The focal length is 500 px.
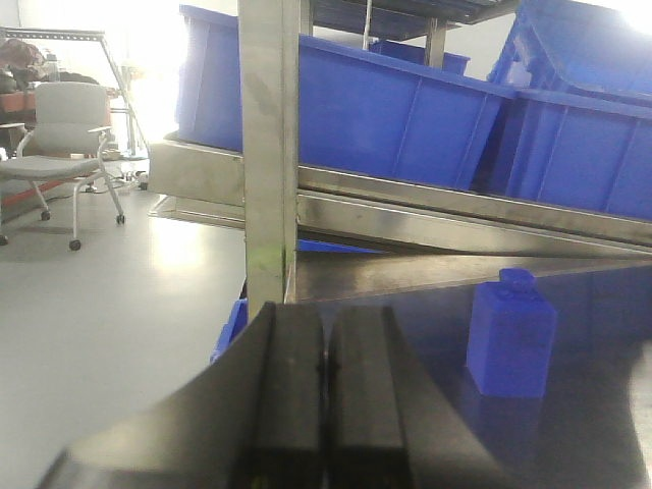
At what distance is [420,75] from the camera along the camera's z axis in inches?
26.55

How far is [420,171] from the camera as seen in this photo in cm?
72.1

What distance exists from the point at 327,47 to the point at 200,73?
167 millimetres

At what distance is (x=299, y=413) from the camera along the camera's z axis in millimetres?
78

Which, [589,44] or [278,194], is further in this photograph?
[589,44]

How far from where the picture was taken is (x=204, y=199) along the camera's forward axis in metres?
0.642

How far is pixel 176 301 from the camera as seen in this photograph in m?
2.026

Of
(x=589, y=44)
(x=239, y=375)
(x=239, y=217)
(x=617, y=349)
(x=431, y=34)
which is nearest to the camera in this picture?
(x=239, y=375)

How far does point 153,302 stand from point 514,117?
1670mm

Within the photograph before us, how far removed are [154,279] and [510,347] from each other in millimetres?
2049

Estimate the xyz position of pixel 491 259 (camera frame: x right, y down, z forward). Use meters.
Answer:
(0.214, 0.045, 0.612)

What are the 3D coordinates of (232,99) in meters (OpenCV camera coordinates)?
(-0.106, -0.159, 0.653)

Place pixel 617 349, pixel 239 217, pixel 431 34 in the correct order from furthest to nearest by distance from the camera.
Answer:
1. pixel 431 34
2. pixel 239 217
3. pixel 617 349

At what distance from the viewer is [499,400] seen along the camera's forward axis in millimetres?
348

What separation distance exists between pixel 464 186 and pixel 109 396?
1.222 metres

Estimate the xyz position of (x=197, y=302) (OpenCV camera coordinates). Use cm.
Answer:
(-47.1, 32.2, 202.2)

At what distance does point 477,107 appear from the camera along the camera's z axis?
0.701m

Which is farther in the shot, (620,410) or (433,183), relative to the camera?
(433,183)

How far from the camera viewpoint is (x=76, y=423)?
1.356 metres

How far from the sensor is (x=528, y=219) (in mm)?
660

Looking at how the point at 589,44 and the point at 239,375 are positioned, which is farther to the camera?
the point at 589,44

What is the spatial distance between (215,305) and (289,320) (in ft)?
6.449

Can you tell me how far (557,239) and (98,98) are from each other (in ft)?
9.004
